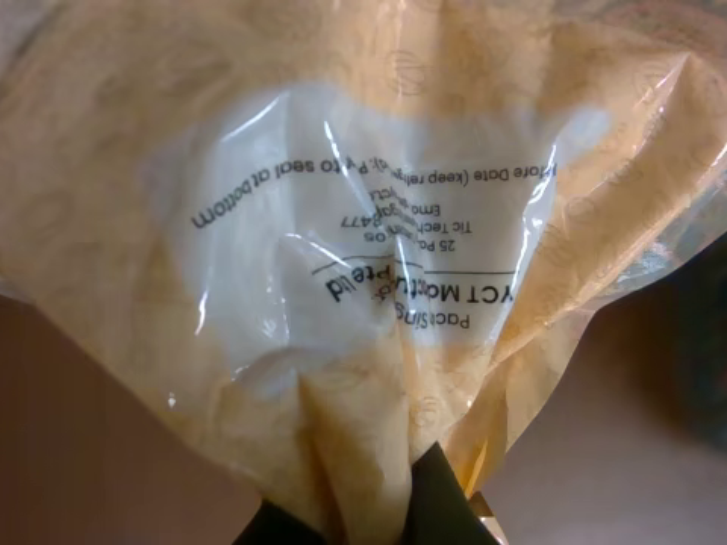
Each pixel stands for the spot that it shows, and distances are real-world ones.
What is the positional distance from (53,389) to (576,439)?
34.2cm

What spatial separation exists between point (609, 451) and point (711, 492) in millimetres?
99

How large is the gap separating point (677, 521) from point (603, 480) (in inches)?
2.86

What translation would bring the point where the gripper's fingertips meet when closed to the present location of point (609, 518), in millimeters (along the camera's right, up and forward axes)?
(177, -145, 253)

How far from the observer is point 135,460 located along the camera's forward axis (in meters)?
0.283

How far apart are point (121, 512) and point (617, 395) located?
0.343 metres

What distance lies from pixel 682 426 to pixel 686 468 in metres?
0.032

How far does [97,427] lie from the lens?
0.282 meters

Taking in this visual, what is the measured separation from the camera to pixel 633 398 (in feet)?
1.210

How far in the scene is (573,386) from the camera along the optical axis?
0.358 meters

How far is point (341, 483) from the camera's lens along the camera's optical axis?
0.224 feet

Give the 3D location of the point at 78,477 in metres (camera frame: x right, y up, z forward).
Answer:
(-0.159, -0.114, 0.275)

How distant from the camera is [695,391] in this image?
384 millimetres

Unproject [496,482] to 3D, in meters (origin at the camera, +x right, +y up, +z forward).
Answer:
(0.091, -0.144, 0.332)

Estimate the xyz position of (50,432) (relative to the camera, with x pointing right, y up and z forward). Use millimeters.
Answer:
(-174, -89, 276)

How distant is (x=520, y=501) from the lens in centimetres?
33.4

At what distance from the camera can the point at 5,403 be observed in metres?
0.273

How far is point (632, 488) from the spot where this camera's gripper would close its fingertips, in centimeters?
35.1

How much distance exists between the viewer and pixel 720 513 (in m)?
0.371

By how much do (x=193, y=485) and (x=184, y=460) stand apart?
0.049 ft
